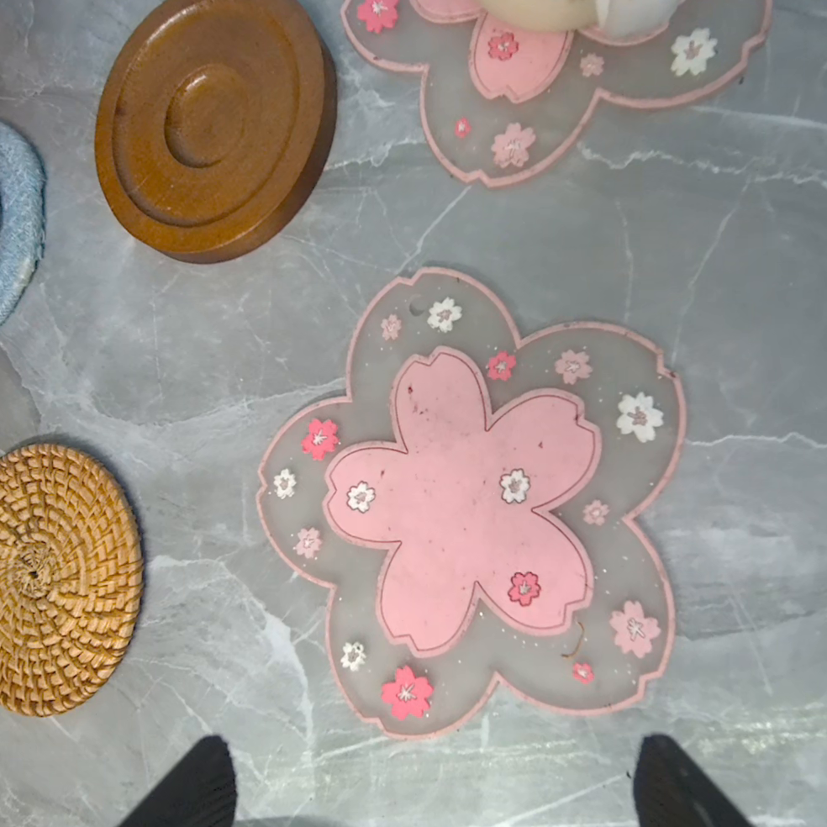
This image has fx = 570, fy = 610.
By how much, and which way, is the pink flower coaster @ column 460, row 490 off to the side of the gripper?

0.008 meters right.

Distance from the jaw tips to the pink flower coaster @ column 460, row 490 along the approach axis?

0.109 meters.

